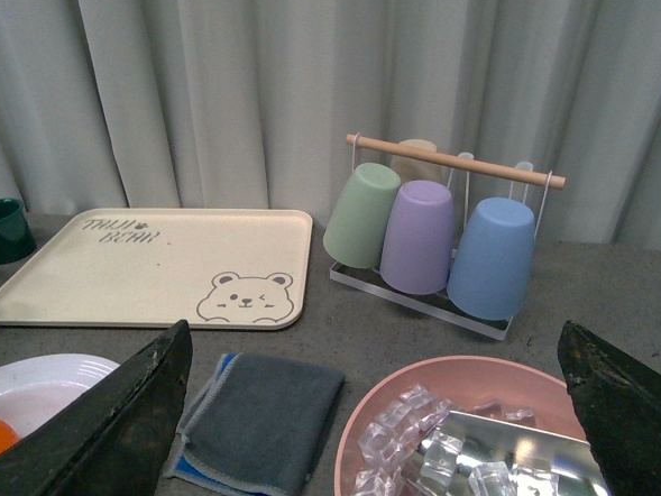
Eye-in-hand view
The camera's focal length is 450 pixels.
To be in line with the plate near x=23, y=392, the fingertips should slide 28.8 cm to the left.
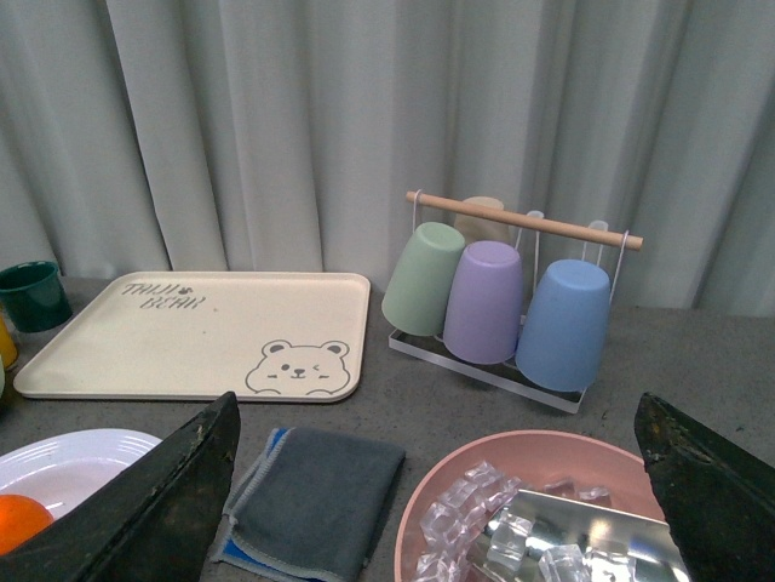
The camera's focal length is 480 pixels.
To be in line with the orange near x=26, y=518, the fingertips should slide 26.0 cm to the left.
